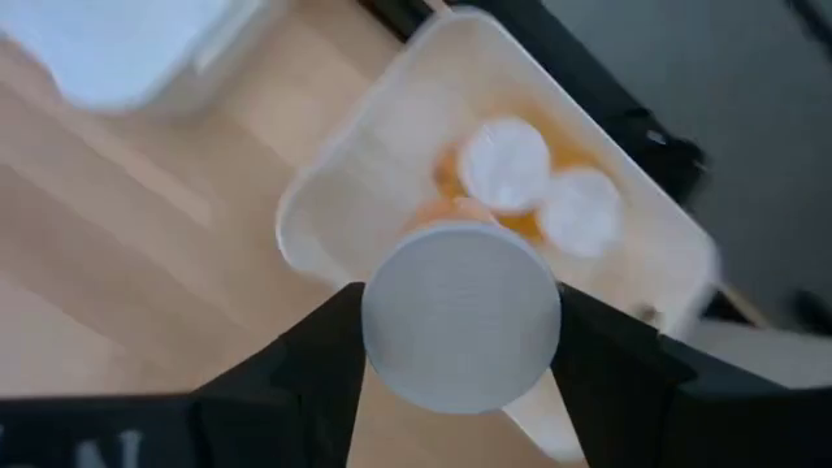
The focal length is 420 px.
### Is the white cap at pixel (503,163)'s width under 6.3 cm? (Y/N)
Y

### What's the distance to the white cap at pixel (503,163) from the camera position? Answer in a sentence.
It's roughly 20.5 cm from the lens.

